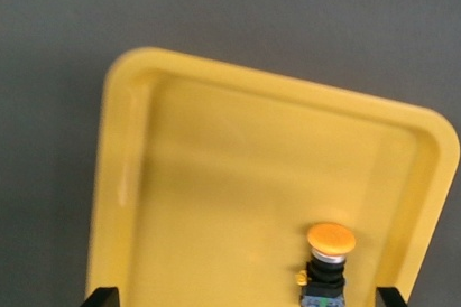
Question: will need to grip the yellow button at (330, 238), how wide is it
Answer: 37 millimetres

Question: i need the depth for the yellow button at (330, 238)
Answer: 346 millimetres

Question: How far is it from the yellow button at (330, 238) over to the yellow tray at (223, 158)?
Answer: 107 millimetres

